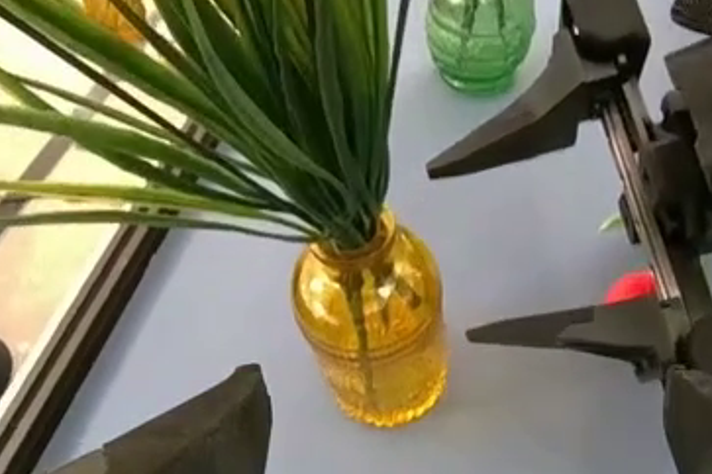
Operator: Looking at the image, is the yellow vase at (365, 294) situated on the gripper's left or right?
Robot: Left.
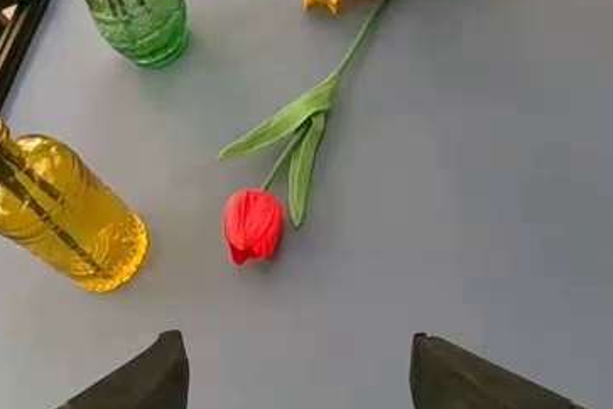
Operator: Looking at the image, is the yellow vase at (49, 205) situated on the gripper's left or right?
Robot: Left.
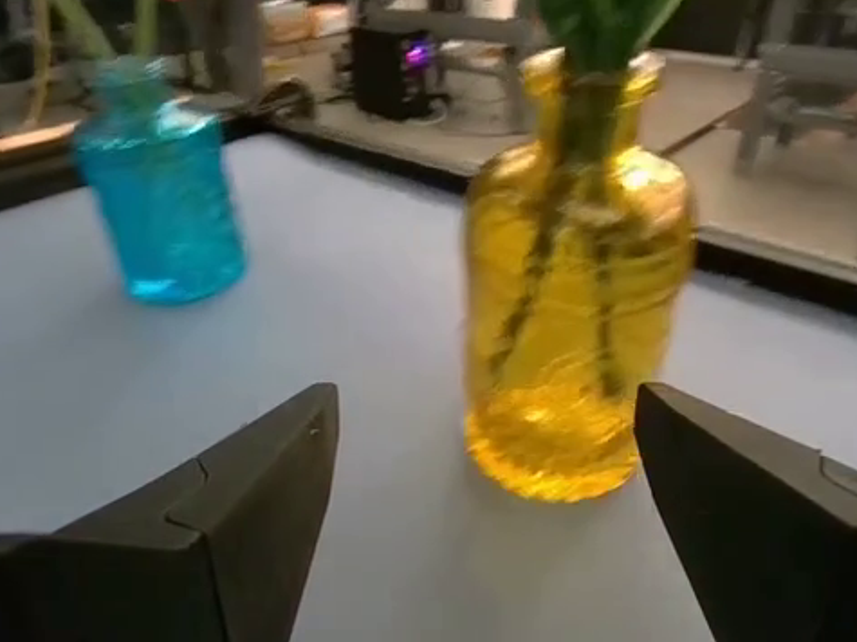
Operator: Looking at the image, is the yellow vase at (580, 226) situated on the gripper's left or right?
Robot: Right.
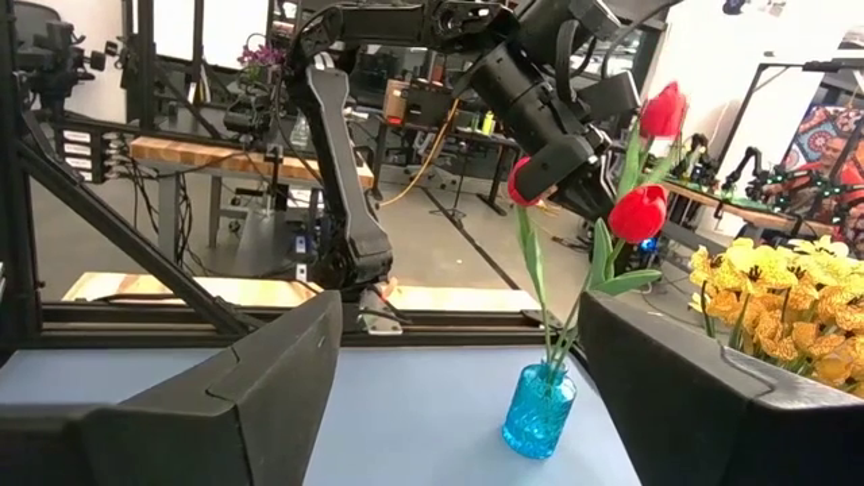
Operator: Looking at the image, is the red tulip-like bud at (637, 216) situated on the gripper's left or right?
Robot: Right.
